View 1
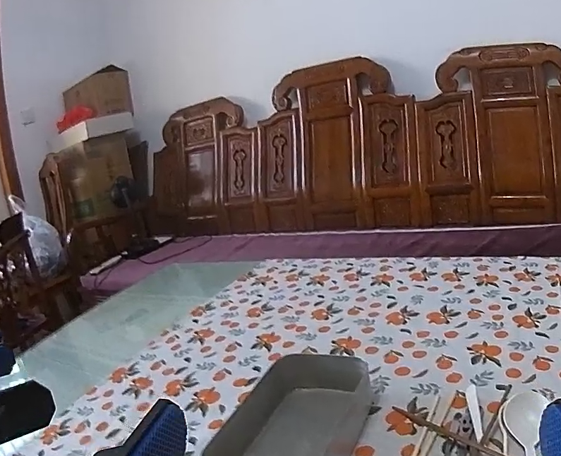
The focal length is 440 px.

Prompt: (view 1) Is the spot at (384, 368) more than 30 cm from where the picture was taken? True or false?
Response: True.

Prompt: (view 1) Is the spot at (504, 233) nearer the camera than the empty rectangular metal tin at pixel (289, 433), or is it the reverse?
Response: empty rectangular metal tin at pixel (289, 433)

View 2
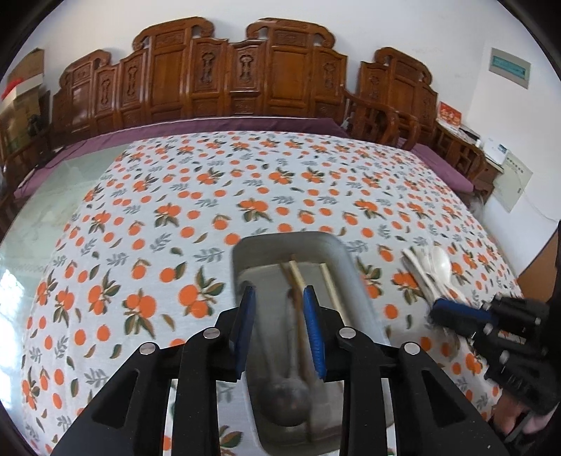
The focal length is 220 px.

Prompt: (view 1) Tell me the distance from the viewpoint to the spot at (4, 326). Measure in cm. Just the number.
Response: 121.9

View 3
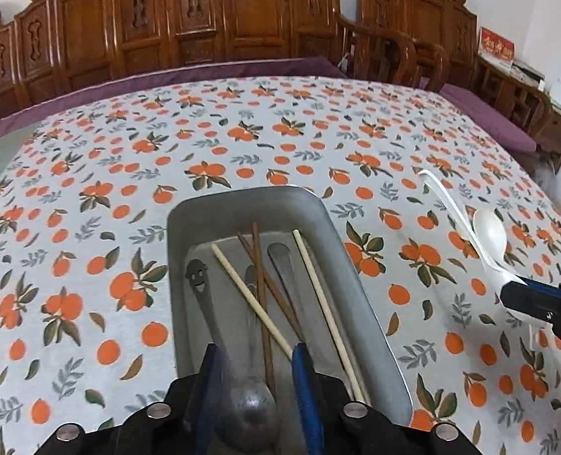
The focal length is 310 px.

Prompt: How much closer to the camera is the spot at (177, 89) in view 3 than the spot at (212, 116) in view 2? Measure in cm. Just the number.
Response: 47.3

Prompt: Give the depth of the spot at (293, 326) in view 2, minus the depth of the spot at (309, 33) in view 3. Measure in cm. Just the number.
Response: -90.6

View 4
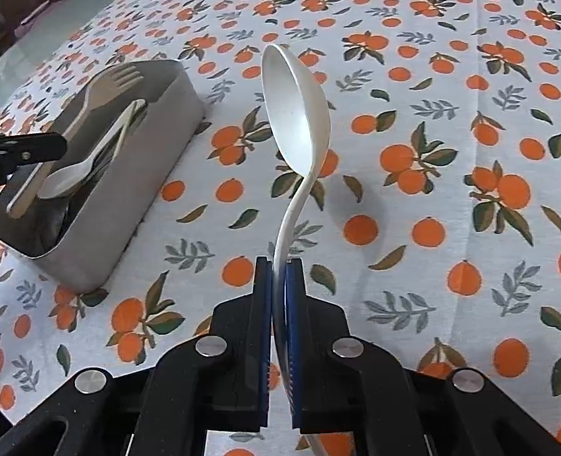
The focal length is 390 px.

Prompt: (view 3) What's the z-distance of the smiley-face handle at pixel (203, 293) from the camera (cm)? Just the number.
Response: 23.7

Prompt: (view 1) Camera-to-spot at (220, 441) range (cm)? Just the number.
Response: 40.9

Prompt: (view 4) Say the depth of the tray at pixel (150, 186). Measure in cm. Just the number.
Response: 28.6

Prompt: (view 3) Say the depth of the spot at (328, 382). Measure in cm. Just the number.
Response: 9.0

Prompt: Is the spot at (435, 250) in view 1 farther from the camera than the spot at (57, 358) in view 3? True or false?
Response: True.

